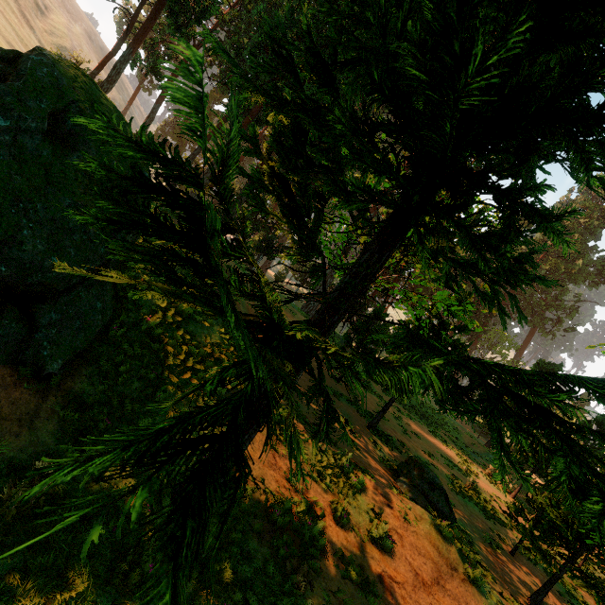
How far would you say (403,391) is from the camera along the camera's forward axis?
6.40ft

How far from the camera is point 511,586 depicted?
10492 millimetres

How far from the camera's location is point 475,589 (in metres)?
7.69

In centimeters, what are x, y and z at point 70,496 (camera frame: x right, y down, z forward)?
(-325, 272, 424)

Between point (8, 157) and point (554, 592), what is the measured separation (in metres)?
21.3

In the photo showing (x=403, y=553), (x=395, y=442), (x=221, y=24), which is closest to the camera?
(x=403, y=553)

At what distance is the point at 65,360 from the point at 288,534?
211 inches

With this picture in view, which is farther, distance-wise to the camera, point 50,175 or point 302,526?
point 302,526

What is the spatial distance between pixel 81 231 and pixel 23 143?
4.67ft

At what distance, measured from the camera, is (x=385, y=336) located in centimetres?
394

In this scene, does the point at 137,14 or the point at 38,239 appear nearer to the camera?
the point at 38,239

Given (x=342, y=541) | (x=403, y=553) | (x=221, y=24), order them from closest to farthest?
(x=342, y=541) → (x=403, y=553) → (x=221, y=24)

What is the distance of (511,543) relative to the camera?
14109 millimetres

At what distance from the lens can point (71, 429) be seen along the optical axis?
477 cm

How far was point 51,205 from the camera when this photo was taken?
4.70 meters

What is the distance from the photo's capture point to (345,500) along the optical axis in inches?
295

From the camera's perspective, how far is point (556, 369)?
30672 mm

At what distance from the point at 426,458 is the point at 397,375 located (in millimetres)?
19528

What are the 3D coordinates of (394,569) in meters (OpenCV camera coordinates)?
(2.14, 6.20, 7.02)

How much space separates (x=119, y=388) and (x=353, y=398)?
1628cm

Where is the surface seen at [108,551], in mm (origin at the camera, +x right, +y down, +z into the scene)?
(-2559, 3281, 3984)

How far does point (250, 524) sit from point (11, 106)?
7.95m

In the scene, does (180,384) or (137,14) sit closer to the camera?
(180,384)
